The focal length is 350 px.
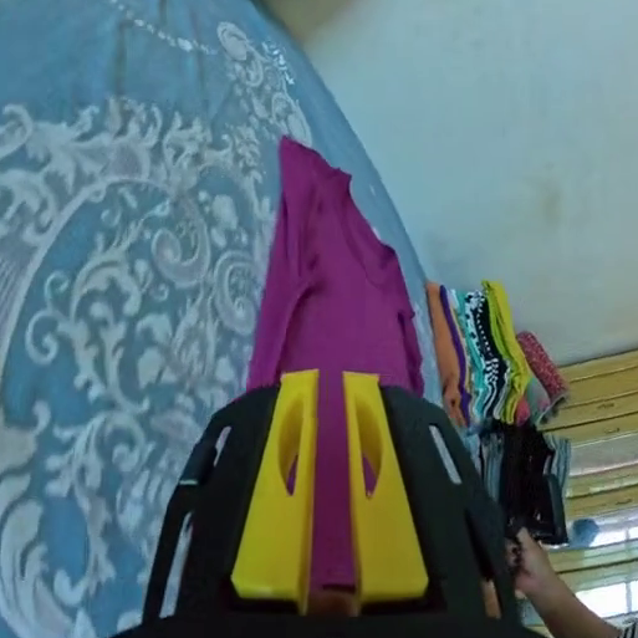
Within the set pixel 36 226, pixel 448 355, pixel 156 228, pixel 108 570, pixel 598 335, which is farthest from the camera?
pixel 598 335

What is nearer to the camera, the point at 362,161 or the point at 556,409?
the point at 362,161

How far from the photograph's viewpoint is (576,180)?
105.6cm

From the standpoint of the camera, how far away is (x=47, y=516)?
0.14m

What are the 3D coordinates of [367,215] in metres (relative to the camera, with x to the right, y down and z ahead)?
(0.123, -0.270, 0.891)

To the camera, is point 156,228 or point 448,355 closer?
point 156,228

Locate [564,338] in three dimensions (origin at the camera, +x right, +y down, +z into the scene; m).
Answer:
(1.508, 0.061, 1.841)

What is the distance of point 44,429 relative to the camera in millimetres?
157

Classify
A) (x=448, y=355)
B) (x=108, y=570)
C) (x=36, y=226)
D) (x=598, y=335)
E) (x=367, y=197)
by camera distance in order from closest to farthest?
1. (x=108, y=570)
2. (x=36, y=226)
3. (x=367, y=197)
4. (x=448, y=355)
5. (x=598, y=335)

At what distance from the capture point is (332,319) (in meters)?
0.54

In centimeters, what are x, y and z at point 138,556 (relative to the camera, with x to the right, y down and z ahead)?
(-11.9, 14.5, 17.0)

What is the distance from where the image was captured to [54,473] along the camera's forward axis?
5.95 inches

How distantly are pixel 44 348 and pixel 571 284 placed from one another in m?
1.95

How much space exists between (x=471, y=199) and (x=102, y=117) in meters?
1.24

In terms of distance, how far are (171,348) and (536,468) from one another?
164.9 cm

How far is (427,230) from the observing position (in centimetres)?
133.7

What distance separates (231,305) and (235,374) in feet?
0.24

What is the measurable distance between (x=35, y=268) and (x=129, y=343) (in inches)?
3.38

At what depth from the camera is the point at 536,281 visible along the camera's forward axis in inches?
59.13

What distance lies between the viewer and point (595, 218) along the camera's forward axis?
1162 millimetres

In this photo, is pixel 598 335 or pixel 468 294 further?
pixel 598 335

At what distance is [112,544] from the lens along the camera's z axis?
0.525ft

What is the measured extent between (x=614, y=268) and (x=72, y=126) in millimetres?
1986
